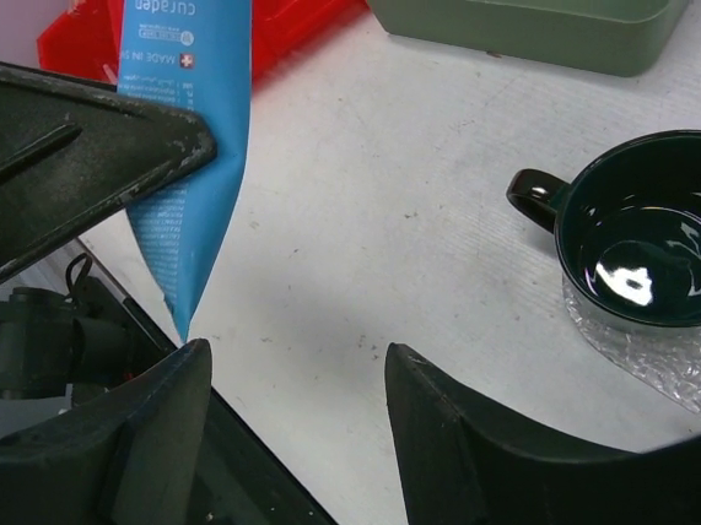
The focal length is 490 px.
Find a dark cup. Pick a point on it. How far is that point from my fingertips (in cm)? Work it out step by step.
Where the fingertips would meet: at (296, 353), depth ≈ 14.9 cm
Dark cup: at (623, 223), depth ≈ 28.1 cm
Forward = object depth − fingertip depth = 28.1 − 14.9 = 13.2 cm
Right of the fingertips ≈ 18.9 cm
Down from the fingertips ≈ -5.9 cm
Total distance = √(forward² + right² + down²) = √(13.2² + 18.9² + (-5.9)²) = 23.8 cm
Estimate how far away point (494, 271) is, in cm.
32.5
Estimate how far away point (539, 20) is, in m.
0.287
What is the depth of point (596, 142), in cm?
30.6
